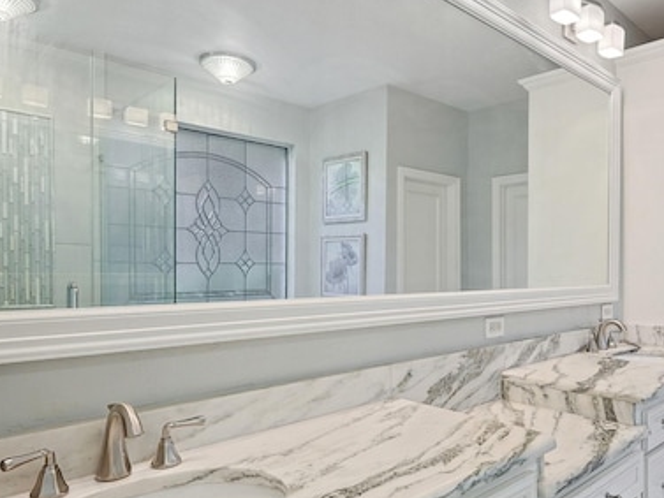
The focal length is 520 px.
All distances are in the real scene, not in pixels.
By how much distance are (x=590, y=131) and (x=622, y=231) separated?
1.80ft

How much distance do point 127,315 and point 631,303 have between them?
233 cm

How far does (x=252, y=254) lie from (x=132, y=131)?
357 millimetres

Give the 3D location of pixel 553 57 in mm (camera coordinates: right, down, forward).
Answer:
(935, -806, 2096)

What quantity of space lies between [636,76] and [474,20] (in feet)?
4.00

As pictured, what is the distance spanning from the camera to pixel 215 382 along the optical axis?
118 centimetres

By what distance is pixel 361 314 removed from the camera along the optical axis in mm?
1418

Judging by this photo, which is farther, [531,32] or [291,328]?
[531,32]

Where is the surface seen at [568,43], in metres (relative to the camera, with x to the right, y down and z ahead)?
(1.03, -0.90, 2.18)

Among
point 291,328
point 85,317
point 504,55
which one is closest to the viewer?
point 85,317

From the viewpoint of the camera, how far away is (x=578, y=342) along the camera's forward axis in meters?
2.17

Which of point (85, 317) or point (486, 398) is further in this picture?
point (486, 398)

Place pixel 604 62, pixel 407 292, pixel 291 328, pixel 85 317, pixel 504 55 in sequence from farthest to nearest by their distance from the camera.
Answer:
pixel 604 62, pixel 504 55, pixel 407 292, pixel 291 328, pixel 85 317

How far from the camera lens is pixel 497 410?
5.37 feet

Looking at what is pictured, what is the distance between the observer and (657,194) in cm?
234

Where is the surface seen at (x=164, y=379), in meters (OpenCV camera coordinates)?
(-0.33, 0.27, 1.12)

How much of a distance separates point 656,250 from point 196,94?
7.24ft

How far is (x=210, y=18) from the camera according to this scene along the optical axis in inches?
48.2

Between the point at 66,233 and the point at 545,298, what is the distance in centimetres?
165

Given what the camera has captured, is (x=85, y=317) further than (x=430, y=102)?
No

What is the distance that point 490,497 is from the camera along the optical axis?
0.96 meters

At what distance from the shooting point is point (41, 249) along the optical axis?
102cm

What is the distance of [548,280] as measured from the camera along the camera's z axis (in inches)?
80.0
